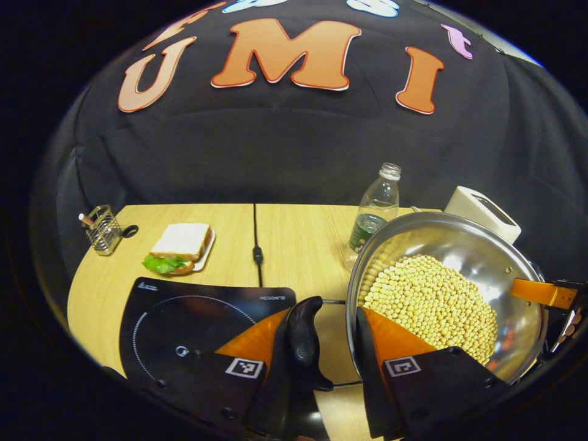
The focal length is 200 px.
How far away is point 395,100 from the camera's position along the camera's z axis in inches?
15.16

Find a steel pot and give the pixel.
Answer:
[481, 256]

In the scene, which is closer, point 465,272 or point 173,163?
point 465,272

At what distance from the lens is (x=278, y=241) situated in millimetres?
433

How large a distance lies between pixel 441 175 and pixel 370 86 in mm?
443

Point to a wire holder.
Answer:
(103, 228)

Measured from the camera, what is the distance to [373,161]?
523mm

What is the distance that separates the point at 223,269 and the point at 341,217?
350mm

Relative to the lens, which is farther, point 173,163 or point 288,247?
point 173,163

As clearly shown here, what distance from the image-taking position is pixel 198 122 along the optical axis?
422 mm

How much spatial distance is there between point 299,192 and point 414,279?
460 millimetres

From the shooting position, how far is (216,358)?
64mm

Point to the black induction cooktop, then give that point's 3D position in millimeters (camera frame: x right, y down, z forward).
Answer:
[193, 318], at (-151, 156, 223)

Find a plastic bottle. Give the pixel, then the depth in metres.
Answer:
[374,214], 0.274 metres

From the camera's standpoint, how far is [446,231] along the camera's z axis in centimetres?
19.9

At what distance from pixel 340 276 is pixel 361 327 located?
0.872ft

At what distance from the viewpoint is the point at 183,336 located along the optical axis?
0.633 feet

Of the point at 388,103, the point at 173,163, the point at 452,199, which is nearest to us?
the point at 452,199

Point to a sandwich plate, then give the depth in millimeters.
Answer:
(180, 244), 330 millimeters

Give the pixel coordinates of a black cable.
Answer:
(256,249)

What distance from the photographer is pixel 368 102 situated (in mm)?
395

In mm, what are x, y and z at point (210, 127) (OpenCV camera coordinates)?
(-232, -280, 436)

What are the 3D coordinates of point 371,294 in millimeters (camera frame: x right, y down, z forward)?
(78, 87, 178)
